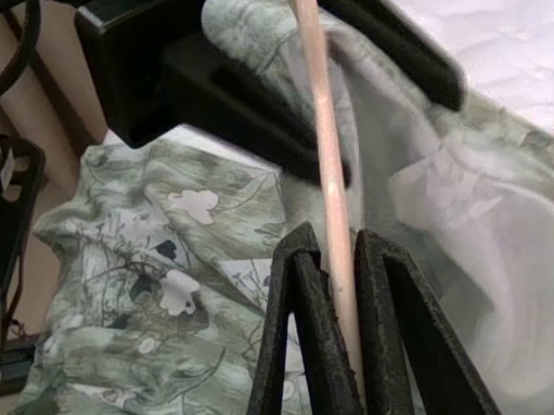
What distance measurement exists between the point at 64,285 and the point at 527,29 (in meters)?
0.450

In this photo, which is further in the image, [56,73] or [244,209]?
[56,73]

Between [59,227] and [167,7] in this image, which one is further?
[59,227]

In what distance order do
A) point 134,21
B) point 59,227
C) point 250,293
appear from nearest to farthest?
point 134,21, point 250,293, point 59,227

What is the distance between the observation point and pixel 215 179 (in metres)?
0.581

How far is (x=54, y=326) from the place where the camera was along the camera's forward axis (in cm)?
52.6

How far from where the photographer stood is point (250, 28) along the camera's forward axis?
0.224 meters

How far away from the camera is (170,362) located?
43.0 centimetres

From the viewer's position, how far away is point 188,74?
23.2 cm

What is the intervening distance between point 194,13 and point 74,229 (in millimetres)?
388

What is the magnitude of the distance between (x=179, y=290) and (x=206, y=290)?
24 millimetres

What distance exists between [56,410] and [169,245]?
0.156 metres

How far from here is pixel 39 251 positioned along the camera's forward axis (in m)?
0.682

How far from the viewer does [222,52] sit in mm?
236

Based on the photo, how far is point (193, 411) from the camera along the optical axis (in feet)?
1.326

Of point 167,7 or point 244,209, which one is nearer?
point 167,7

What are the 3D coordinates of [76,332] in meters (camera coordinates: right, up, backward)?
(-0.143, -0.090, -0.497)

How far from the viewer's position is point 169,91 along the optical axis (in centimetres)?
24.2

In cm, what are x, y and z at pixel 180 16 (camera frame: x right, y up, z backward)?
(-3.1, 6.2, -23.7)

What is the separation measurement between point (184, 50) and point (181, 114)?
0.021 m

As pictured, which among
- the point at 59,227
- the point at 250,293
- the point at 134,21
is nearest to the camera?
the point at 134,21

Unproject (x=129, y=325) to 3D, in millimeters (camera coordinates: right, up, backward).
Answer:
(-102, -82, -479)
